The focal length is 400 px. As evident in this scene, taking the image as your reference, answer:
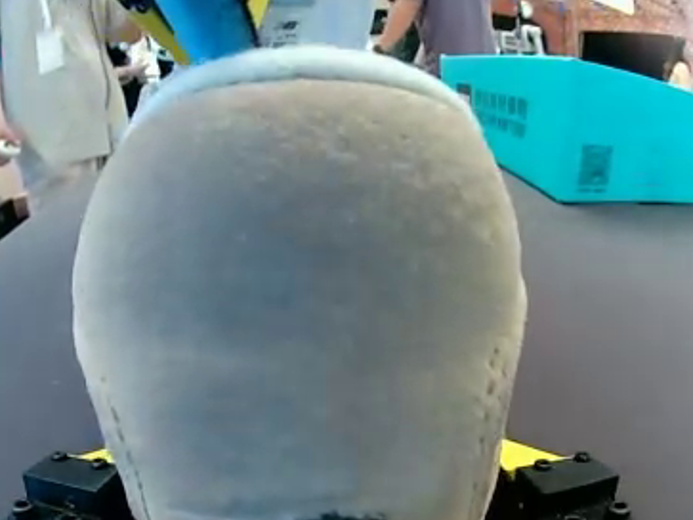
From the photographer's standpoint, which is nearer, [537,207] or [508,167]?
[537,207]

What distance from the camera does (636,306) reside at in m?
0.20

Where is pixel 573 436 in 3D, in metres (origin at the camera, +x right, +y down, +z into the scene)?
(0.089, 0.066, 0.126)

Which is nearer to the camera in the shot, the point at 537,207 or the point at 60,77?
the point at 537,207

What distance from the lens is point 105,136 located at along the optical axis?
920 millimetres

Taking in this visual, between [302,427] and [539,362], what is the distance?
6.04 inches

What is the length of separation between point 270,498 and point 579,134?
39.0 cm

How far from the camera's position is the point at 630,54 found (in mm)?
4175

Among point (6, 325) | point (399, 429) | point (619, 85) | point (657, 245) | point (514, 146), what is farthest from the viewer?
point (514, 146)

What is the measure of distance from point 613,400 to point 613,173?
296 millimetres

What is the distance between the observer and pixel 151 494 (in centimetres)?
4.9

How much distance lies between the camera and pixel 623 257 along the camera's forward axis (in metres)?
0.25

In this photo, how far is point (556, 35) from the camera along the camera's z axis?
4.81 meters

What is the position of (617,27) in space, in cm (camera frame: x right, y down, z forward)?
(412.1, -357.6, 429.1)

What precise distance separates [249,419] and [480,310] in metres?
0.03

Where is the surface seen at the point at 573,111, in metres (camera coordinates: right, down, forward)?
(0.213, -0.141, 0.315)

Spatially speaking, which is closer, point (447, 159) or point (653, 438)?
point (447, 159)

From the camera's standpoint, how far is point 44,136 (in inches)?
30.57

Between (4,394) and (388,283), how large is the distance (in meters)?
0.22

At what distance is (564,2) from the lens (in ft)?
14.64

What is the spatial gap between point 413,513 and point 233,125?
59 mm

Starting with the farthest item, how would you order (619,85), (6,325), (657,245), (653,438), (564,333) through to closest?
(619,85), (657,245), (6,325), (564,333), (653,438)

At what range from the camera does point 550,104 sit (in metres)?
0.34
